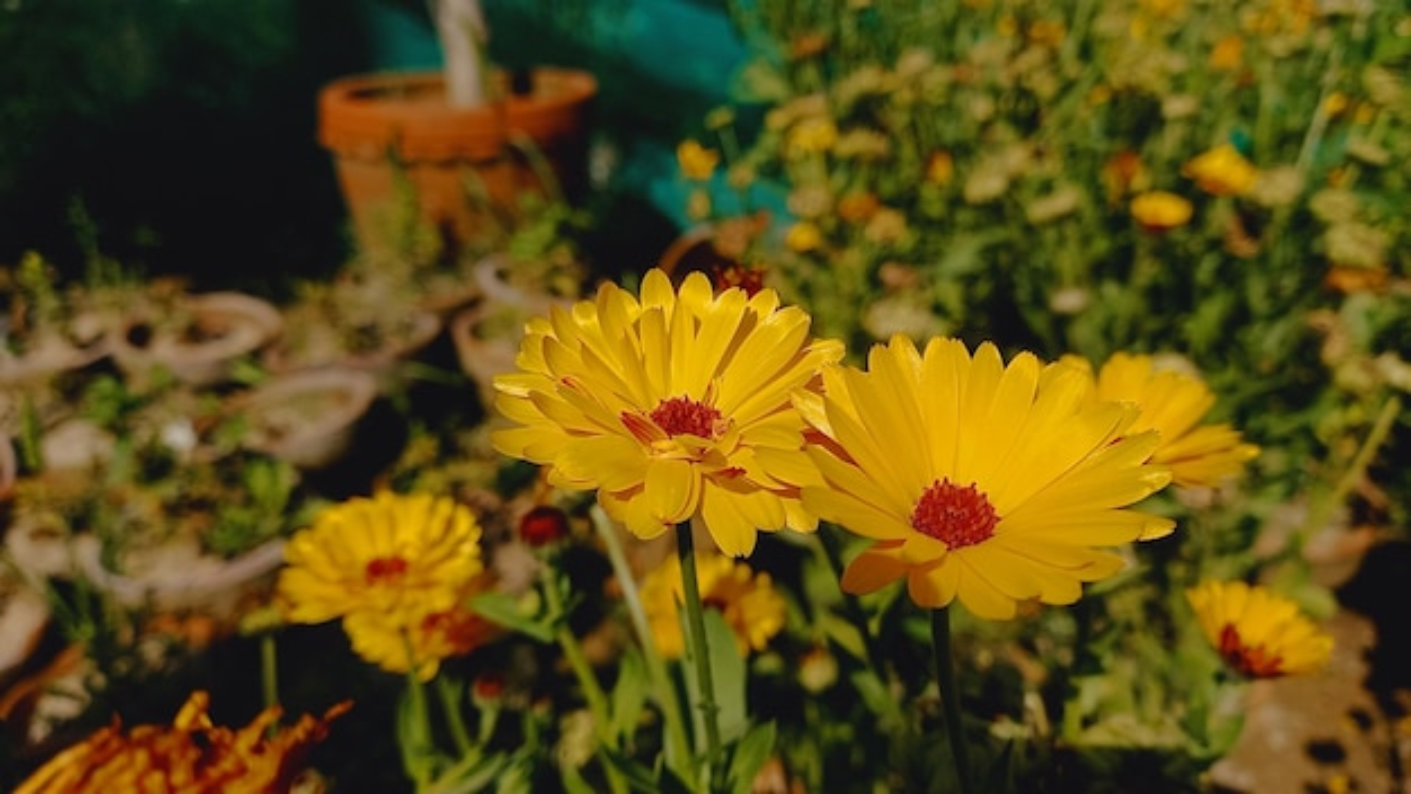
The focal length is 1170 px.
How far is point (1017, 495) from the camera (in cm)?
21.1
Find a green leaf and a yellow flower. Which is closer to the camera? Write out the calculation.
Green leaf: at (629, 693), depth ≈ 29.4 cm
Yellow flower: at (974, 477), depth ≈ 21.5 cm
Depths: 21.5 < 29.4
Closer: yellow flower
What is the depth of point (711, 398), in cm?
22.3
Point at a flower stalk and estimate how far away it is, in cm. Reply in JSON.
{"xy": [648, 646], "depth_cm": 26.5}
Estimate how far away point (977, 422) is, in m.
0.21
